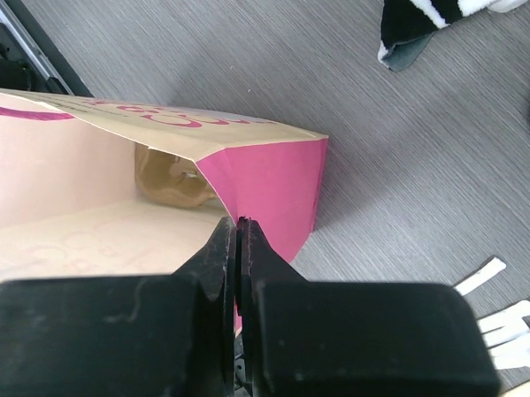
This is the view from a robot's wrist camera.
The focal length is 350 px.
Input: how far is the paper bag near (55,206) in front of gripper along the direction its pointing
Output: 9.3 centimeters.
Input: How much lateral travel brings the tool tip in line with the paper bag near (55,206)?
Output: Left 16.3 centimeters.
